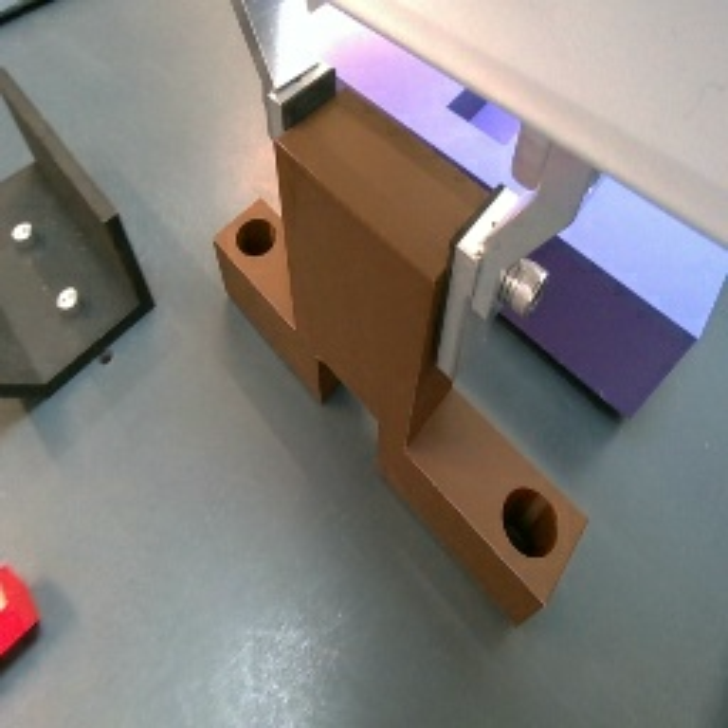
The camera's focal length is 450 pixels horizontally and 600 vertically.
the upright block located at (371, 285) ↔ the surface at (373, 197) distance ... 19mm
the upright block located at (371, 285) camera distance ... 130mm
more distant of the surface at (533, 669) / the surface at (373, 197) ... The surface at (533, 669)
the surface at (89, 359) camera distance ... 215mm
the surface at (695, 484) camera depth ... 197mm
measured depth of the surface at (646, 257) ... 180mm
the surface at (169, 194) to the surface at (646, 257) straight line ... 251mm
